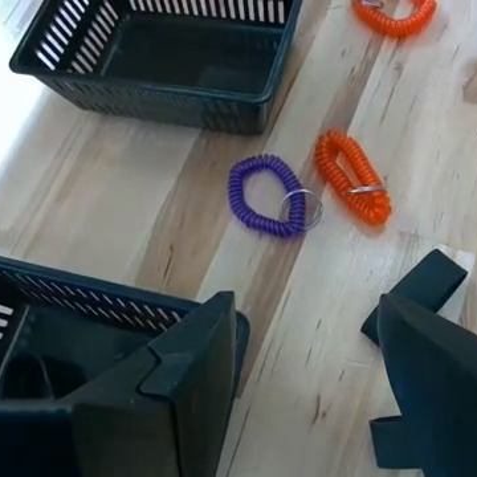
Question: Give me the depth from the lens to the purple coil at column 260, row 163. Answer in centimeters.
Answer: I'd say 25.4 cm.

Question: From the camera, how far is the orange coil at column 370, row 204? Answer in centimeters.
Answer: That's 22.9 cm.

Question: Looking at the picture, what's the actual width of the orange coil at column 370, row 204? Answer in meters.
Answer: Looks like 0.024 m.

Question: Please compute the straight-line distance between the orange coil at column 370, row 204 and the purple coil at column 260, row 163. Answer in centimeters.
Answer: That's roughly 6.9 cm.

